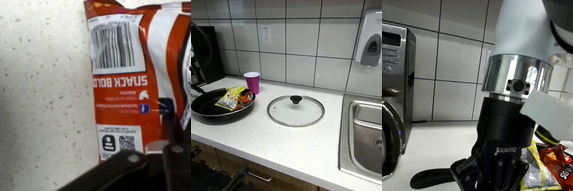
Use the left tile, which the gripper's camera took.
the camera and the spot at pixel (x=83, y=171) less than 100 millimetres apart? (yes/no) No.
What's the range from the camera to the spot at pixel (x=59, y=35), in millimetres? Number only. 235
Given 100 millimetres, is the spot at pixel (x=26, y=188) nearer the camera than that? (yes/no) No.
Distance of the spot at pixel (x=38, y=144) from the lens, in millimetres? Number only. 247
